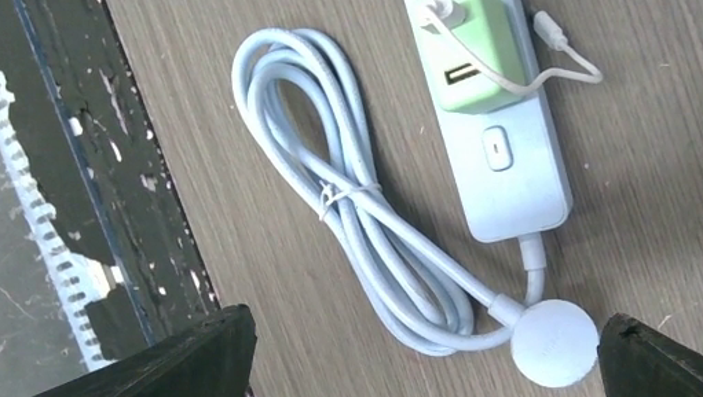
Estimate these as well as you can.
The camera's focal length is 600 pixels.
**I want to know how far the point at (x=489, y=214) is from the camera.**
0.250 m

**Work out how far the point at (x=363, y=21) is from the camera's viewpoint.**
0.296 m

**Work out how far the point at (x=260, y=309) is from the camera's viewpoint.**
0.351 m

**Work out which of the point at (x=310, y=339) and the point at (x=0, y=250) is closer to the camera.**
the point at (x=310, y=339)

